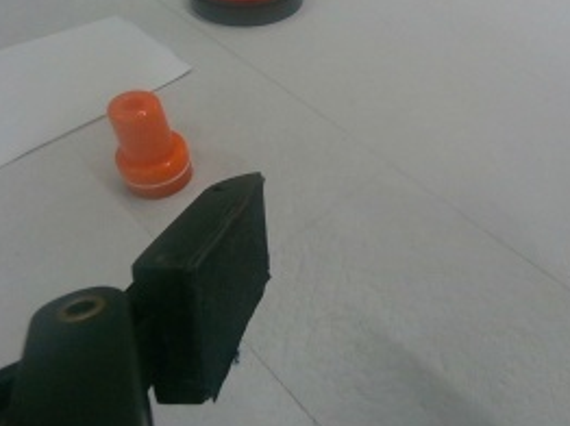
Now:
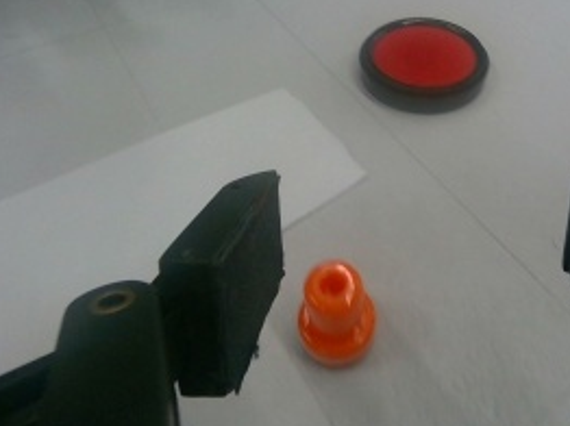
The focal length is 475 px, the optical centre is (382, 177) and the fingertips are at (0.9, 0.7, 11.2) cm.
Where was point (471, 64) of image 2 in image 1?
out of view
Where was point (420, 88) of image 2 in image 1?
[241, 1]
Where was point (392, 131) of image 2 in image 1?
[218, 40]
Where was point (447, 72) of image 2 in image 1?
out of view
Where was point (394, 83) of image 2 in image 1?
[218, 1]
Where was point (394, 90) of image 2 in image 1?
[218, 6]
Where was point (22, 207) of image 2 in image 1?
out of view
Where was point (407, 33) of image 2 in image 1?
out of view
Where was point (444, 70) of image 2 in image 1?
out of view
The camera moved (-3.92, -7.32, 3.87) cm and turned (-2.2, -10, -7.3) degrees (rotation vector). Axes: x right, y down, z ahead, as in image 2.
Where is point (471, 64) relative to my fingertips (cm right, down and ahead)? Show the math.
Same point in image 1: out of view, so can't triangulate
Depth by eye ≈ 25.0 cm
Right of the camera = (x − centre x) × depth ÷ focal length = (471 − 382) × 25.0 ÷ 475 = 4.7 cm
Down from the camera = (y − centre y) × depth ÷ focal length = (64 − 177) × 25.0 ÷ 475 = -5.9 cm
Offset = (right, down, depth) − fingertips = (4.7, -5.9, 25.0) − (0.9, 0.7, 11.2) = (3.8, -6.6, 13.8) cm
Between the fingers? no
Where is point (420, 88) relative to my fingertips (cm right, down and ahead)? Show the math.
Same point in image 1: (241, 1)
Lens distortion: small
Without the rotation = (241, 1) rotated by (2.2, 10, 7.3) degrees = (350, -25)
Parallax in y = -25 − 88 = -113 px
Pixels from centre = -25 − 177 = -202 px
Depth = (focal length × move down − pixels from centre × move ahead) ÷ parallax = (475 × (-7.32) − (-202) × 3.87) ÷ (-113) = (-3477 − (-781.74)) ÷ (-113) = -2695.26 ÷ (-113) = 23.9 cm
Right of the camera = (x − centre x) × depth ÷ focal length = (420 − 382) × 23.9 ÷ 475 = 1.9 cm
Down from the camera = (y − centre y) × depth ÷ focal length = (88 − 177) × 23.9 ÷ 475 = -4.5 cm
Offset = (right, down, depth) − fingertips = (1.9, -4.5, 23.9) − (0.9, 0.7, 11.2) = (1.0, -5.2, 12.7) cm
Between the fingers? no
